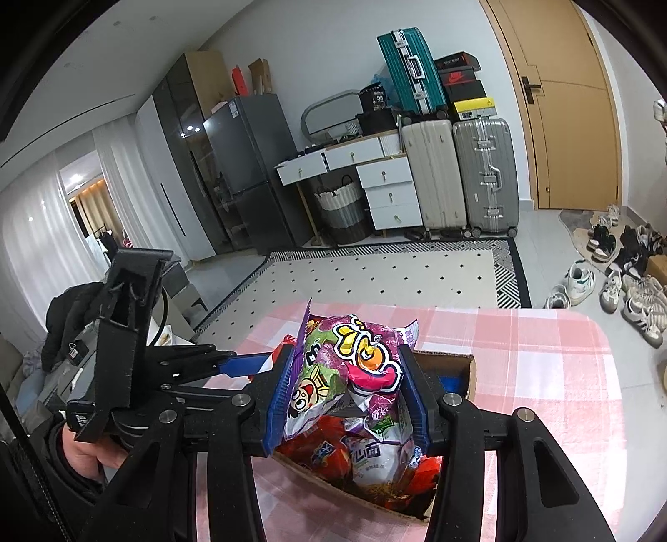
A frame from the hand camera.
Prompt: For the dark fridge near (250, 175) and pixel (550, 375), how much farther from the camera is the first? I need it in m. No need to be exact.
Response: 1.7

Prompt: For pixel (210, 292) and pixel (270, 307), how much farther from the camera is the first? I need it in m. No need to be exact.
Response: 0.6

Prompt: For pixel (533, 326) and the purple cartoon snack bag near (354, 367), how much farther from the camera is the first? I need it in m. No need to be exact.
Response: 0.2

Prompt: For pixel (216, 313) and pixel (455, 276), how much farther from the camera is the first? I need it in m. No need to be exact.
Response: 0.5

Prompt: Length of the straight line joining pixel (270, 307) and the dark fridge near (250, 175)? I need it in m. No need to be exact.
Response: 1.2

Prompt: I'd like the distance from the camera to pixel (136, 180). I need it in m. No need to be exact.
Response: 2.4

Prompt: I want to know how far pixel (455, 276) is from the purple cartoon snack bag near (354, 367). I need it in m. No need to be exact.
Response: 1.3

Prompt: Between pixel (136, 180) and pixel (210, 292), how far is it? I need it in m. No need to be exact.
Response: 2.3

